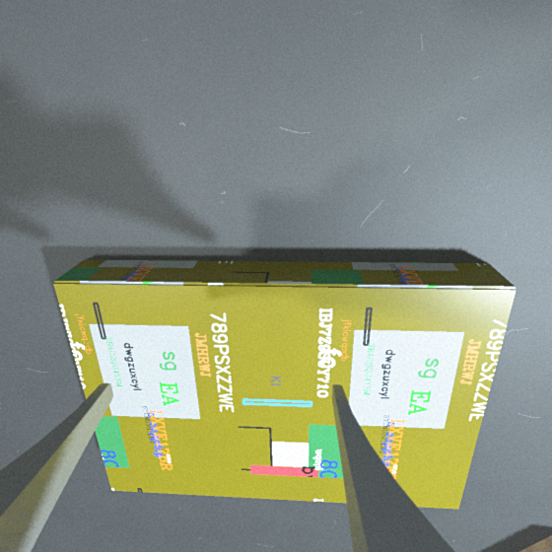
The book located at 271,365 is how far from the camera? Round it. ~7 inches.
How far into the scene is the spot at 231,184, counting from the camera? Round it. ~7 inches.
Give me the depth of the spot at 190,263. Round it. ~7 inches.
Range to the spot at 443,311? Round it. ~6 inches.
Where along the depth axis is the spot at 491,53, counting from the camera? Round it. ~6 inches.
Tell me if the spot at 267,217 is beyond 3 inches from the camera. Answer yes or no. Yes.
Range to the spot at 107,206? Round it. ~7 inches.
